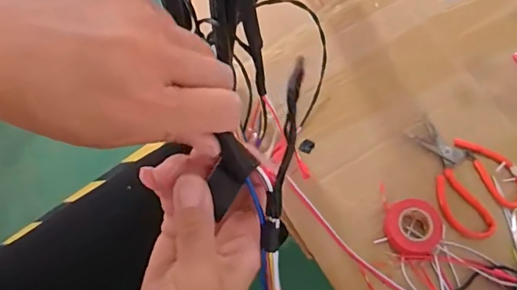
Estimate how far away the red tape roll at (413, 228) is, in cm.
49.5
